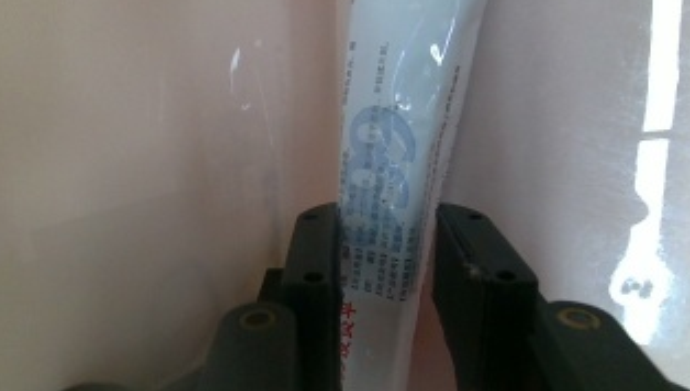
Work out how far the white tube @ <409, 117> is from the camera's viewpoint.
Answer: Approx. 8.9 centimeters
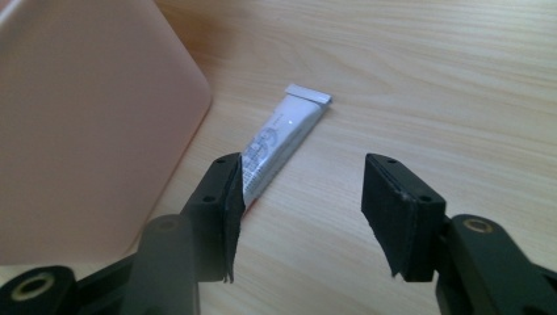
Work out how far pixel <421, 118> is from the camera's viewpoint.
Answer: Approx. 17.6 centimeters
